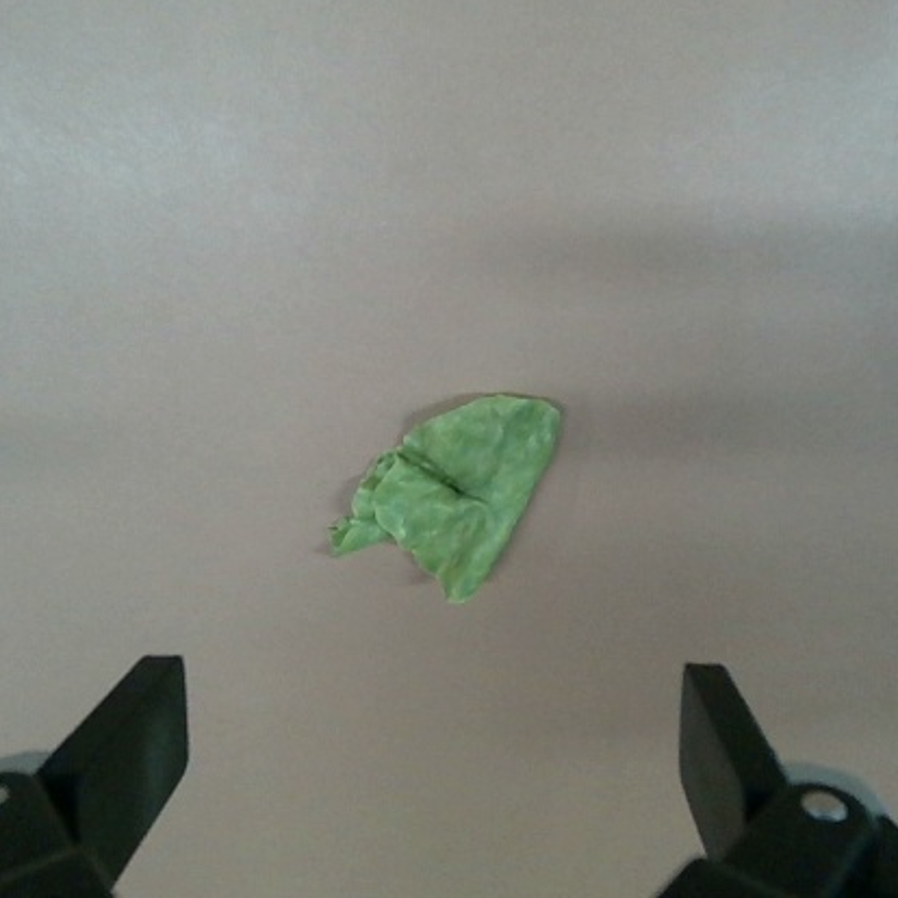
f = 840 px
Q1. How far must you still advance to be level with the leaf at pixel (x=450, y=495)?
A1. ~28.9 centimeters.

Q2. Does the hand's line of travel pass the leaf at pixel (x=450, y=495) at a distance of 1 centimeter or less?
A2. No.

